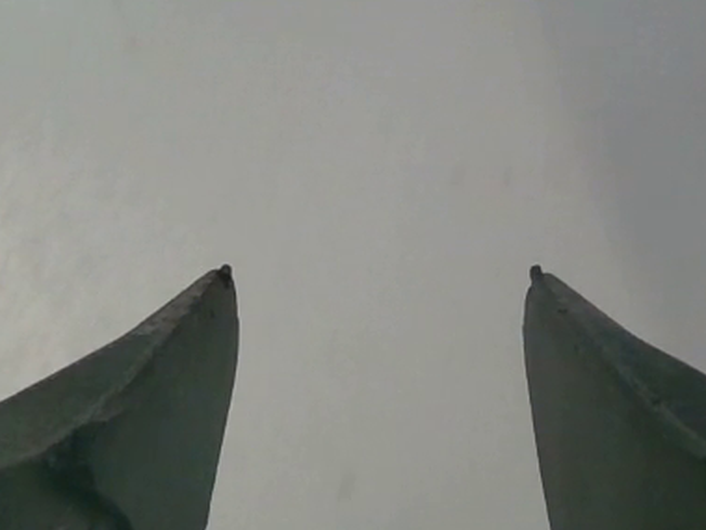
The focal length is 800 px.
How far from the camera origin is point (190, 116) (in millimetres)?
250

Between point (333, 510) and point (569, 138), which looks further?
point (333, 510)

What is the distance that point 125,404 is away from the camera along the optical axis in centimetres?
8.8

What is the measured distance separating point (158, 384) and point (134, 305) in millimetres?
172

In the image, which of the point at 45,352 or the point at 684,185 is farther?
the point at 45,352

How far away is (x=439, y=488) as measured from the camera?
260 millimetres

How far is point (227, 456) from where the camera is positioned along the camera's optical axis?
0.27 m

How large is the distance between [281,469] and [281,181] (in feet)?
0.30

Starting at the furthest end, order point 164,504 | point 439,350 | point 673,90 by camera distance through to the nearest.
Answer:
point 439,350 > point 673,90 > point 164,504

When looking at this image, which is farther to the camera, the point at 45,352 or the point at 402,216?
the point at 45,352

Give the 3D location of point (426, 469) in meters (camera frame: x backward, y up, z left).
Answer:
(-0.260, -0.064, -0.024)

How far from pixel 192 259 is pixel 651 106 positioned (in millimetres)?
149

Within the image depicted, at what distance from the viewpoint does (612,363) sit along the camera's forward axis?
9.8 centimetres

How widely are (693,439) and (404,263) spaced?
0.18 m

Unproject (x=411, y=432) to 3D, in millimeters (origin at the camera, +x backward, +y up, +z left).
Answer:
(-258, -52, -19)

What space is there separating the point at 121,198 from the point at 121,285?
2.8 cm

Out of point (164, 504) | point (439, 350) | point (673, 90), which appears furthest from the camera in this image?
point (439, 350)

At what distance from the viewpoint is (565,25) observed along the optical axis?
0.23 m

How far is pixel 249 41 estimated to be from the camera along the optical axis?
244 millimetres

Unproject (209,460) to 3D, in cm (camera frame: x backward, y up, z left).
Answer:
(-12.6, -2.9, 2.2)

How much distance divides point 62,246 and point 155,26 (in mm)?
77

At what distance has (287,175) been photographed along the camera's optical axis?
0.819ft

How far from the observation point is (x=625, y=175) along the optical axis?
0.24m
